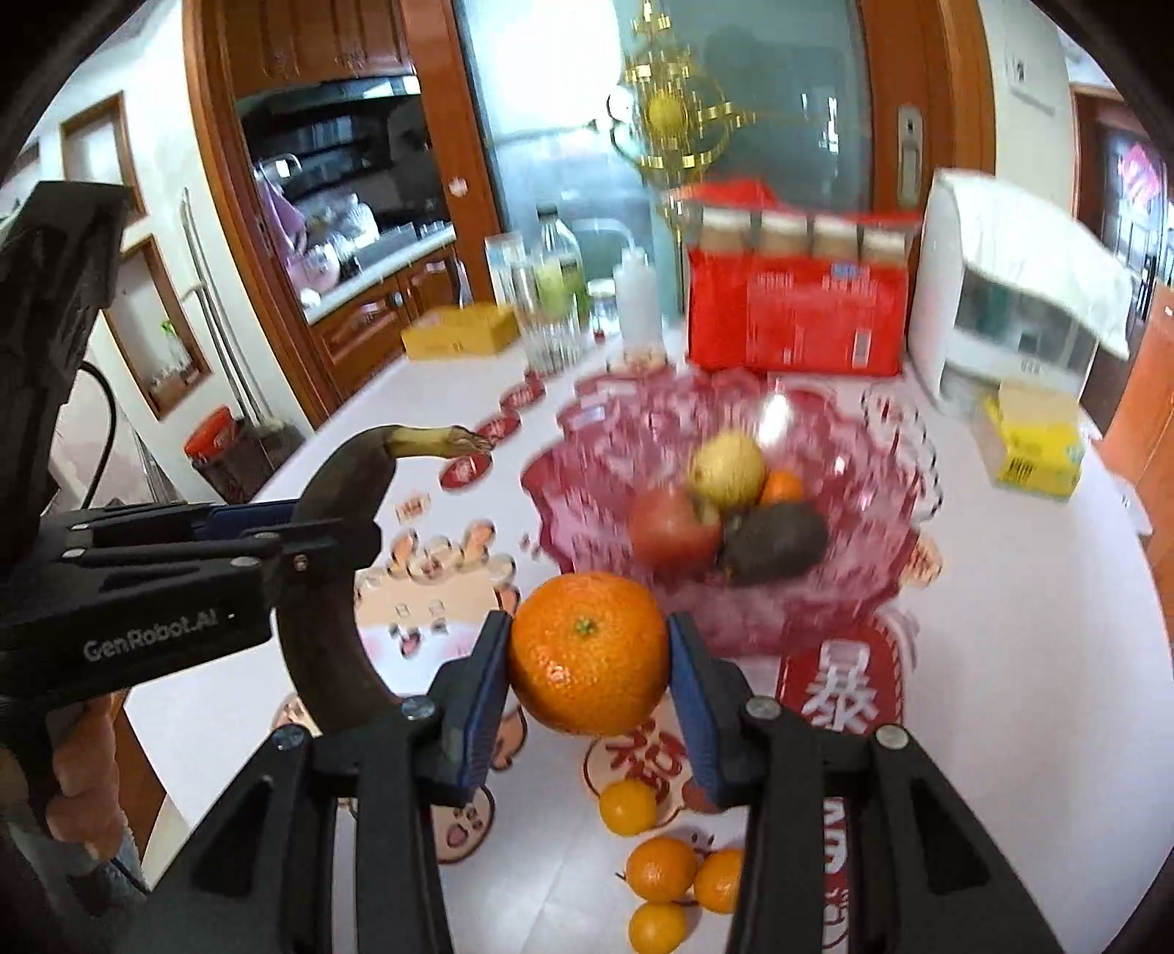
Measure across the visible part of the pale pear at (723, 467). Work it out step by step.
Actual size ≈ 5.7 cm
Endpoints: (697, 449), (759, 492)
Size in pixels = √((759 - 697)² + (492 - 449)²) = 75 px
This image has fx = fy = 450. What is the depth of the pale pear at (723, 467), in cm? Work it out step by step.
Distance from the camera = focal length × actual size / size in pixels = 450 × 5.7 / 75 = 34.2 cm
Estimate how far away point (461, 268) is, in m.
1.743
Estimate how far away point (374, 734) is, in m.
0.065
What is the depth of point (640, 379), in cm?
53.2
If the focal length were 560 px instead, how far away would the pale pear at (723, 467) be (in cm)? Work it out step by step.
Distance from the camera = focal length × actual size / size in pixels = 560 × 5.7 / 75 = 42.6 cm
